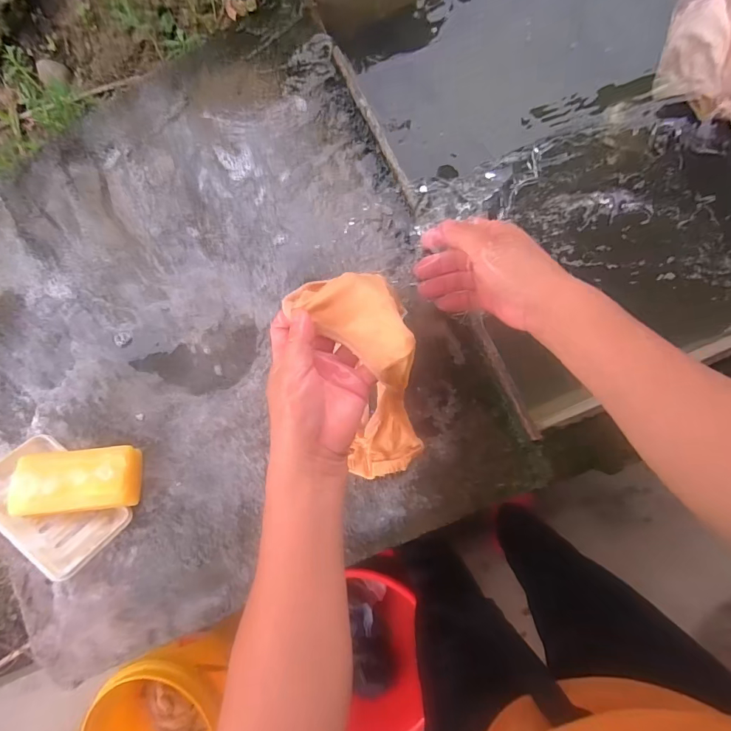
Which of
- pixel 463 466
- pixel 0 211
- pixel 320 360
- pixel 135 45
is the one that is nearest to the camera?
pixel 320 360

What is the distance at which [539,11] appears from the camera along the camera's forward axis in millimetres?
651

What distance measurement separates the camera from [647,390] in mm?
271

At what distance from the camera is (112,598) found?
46.5 centimetres

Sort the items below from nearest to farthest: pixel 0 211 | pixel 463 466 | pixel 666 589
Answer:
pixel 463 466, pixel 0 211, pixel 666 589

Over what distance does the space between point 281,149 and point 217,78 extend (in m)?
0.135

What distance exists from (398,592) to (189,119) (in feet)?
3.633

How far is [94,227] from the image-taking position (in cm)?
52.4

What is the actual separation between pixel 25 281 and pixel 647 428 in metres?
0.680

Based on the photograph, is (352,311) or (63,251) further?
(63,251)

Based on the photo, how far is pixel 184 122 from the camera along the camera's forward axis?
0.518m

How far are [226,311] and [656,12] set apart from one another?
0.768 m

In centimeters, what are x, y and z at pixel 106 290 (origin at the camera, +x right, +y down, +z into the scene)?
(-31.3, -9.1, 50.8)

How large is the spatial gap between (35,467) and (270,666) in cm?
33.2

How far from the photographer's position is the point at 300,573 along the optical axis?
282 mm

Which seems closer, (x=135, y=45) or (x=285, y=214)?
(x=285, y=214)

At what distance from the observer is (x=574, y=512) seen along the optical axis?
116.7 centimetres

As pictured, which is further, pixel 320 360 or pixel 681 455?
pixel 320 360

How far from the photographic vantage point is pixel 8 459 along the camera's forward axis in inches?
18.45

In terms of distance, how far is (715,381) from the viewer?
25.2 cm

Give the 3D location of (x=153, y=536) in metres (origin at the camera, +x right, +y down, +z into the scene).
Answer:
(-0.234, 0.189, 0.464)

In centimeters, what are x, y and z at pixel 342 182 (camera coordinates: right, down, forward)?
(-2.6, -20.9, 47.8)

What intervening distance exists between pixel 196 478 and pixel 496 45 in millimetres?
793
